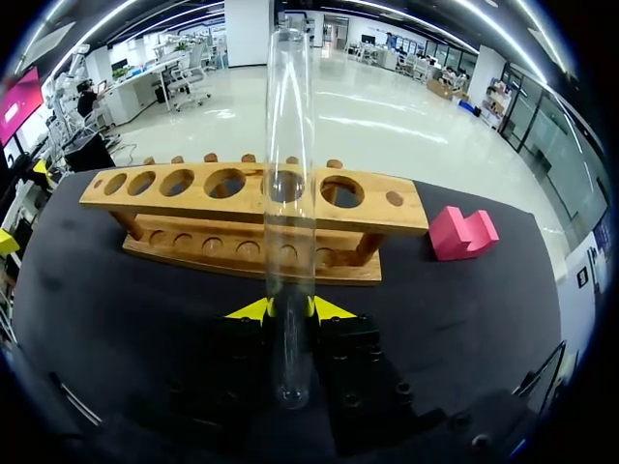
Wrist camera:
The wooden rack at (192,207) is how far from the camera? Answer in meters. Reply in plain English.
Around 0.09 m.
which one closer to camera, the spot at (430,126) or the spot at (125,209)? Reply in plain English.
The spot at (125,209) is closest.
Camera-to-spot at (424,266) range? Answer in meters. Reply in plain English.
0.17 m or so.
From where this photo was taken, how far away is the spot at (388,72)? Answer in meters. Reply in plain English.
It's roughly 4.01 m from the lens.
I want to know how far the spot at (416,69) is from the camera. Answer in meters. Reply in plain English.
Estimated at 3.83 m.
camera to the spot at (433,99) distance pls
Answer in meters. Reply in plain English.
Maybe 3.28 m.
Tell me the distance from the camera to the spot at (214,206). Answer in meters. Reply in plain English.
0.09 m from the camera.
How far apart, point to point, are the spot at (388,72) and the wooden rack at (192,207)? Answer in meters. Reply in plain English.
6.25 m or so.
